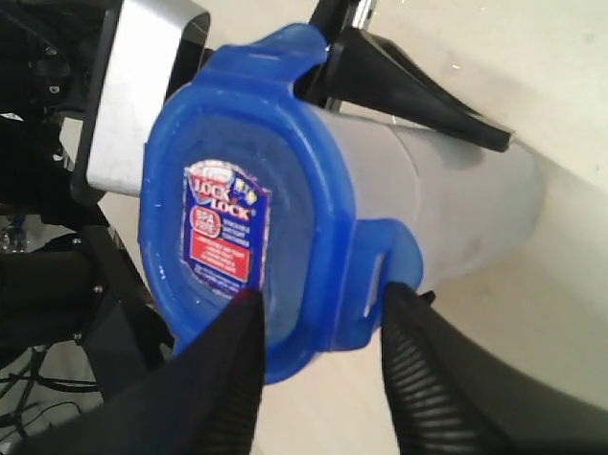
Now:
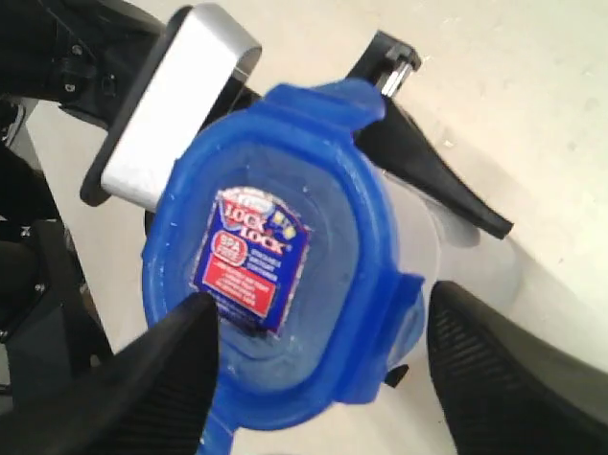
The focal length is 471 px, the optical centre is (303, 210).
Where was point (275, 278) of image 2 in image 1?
[247, 243]
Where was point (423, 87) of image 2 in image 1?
[418, 12]
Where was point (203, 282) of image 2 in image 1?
[191, 257]
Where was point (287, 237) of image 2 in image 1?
[249, 202]
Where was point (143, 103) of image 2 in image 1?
[104, 96]
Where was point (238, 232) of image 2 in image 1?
[209, 205]
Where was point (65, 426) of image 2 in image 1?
on the gripper
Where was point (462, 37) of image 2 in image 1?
out of view
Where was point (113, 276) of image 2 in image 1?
hidden
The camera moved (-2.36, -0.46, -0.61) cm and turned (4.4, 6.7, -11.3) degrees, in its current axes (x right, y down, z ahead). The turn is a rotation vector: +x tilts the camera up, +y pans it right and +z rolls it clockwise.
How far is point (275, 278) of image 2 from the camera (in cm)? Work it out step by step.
In image 1: (247, 243)
Lens distortion: small
With the camera's turn undone = (247, 243) rotated by (-4.4, -6.7, 11.3) degrees = (181, 263)
Disparity in x = 181 − 275 = -94 px
Pixels from centre = 181 − 303 = -122 px
Depth = (focal length × move right − pixels from centre × move ahead) ÷ disparity = (471 × (-2.36) − (-122) × (-0.61)) ÷ (-94) = (-1111.56 − 74.42) ÷ (-94) = -1185.98 ÷ (-94) = 12.6 cm
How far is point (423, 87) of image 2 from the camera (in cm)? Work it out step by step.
In image 1: (418, 12)
Lens distortion: small
With the camera's turn undone = (418, 12) rotated by (-4.4, -6.7, 11.3) degrees = (390, 77)
Disparity in x = 390 − 423 = -33 px
Pixels from centre = 390 − 303 = 87 px
Depth = (focal length × move right − pixels from centre × move ahead) ÷ disparity = (471 × (-2.36) − 87 × (-0.61)) ÷ (-33) = (-1111.56 − (-53.07)) ÷ (-33) = -1058.49 ÷ (-33) = 32.1 cm
